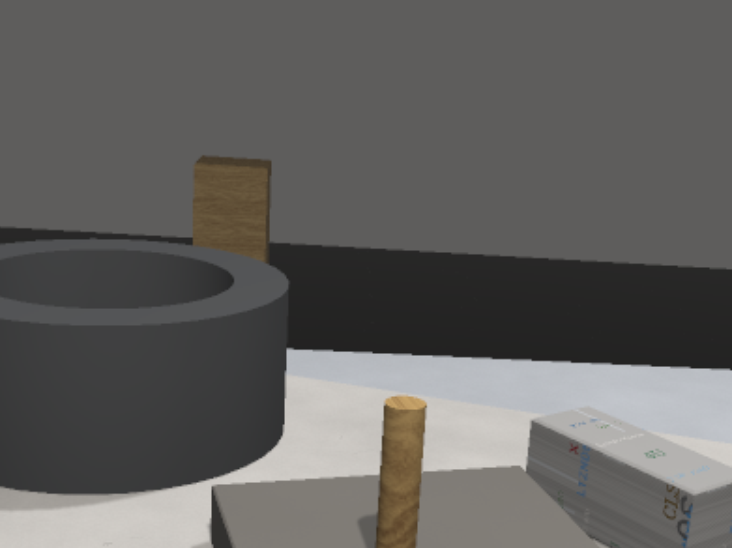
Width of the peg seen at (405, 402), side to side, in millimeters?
9mm
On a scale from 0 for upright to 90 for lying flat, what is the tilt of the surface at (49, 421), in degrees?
0 deg
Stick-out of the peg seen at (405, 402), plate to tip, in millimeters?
39mm
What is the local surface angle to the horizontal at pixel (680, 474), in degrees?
2 deg
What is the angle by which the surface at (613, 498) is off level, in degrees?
90 deg
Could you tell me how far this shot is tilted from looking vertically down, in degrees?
77 deg
